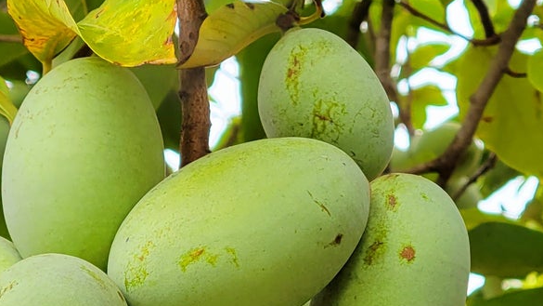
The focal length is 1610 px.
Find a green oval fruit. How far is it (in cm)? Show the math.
Pixel: (239, 236)
Opposite edges: (122, 288), (364, 177)
Apparent span = sqrt((364 - 122)**2 + (288 - 177)**2) = 266 px
Physical span ~ 9.3 cm
Distance from the camera = focal length * physical span / apparent span = 1610 * 9.3 / 266 = 56.3 cm
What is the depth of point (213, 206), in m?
0.555
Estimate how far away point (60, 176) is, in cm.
58.4
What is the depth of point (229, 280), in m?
0.554
